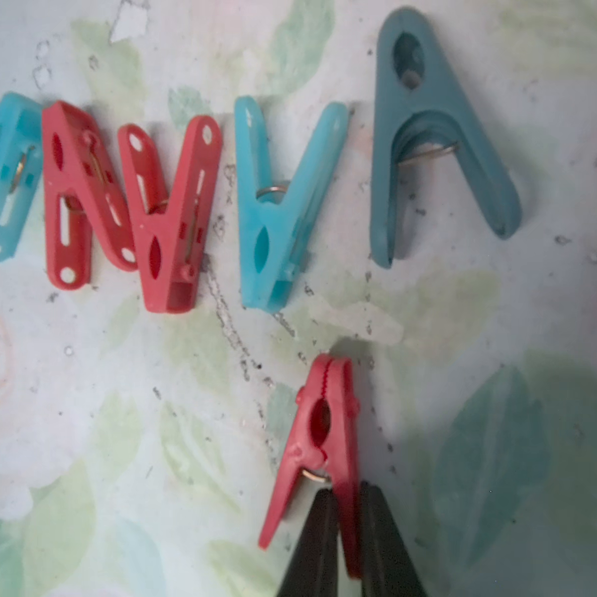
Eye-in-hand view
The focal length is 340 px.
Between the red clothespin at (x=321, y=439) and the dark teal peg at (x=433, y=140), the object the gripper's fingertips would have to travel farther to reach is the dark teal peg.
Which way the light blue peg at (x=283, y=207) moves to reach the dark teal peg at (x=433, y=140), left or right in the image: right.
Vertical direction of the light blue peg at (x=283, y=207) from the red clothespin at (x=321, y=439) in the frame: up
